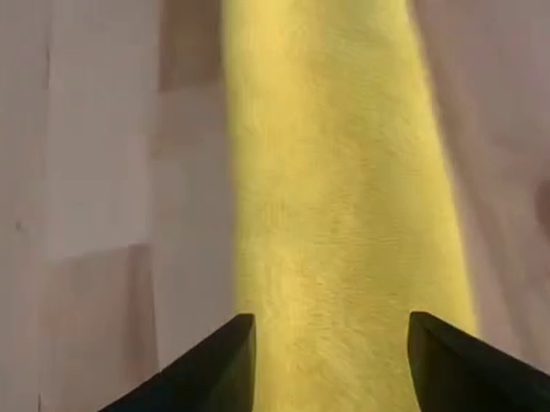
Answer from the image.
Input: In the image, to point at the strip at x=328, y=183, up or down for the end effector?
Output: Up.
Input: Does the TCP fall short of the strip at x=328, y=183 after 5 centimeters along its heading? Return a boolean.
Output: True
